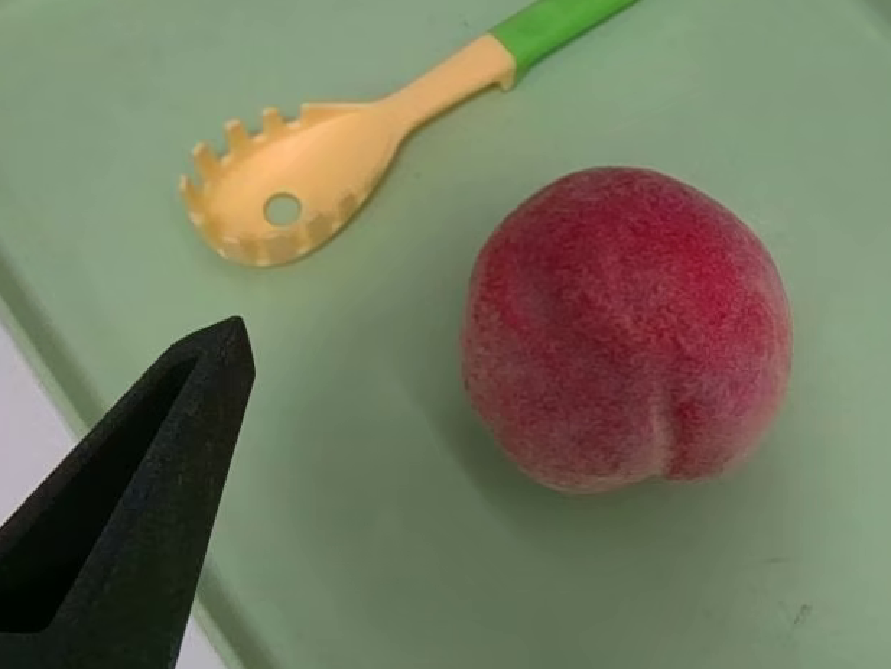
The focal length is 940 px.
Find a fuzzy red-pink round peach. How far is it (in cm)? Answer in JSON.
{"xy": [628, 325], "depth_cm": 17.2}
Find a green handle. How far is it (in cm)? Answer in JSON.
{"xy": [558, 18], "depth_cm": 26.7}
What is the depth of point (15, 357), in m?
0.233
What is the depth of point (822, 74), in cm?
28.6
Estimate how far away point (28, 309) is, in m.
0.235
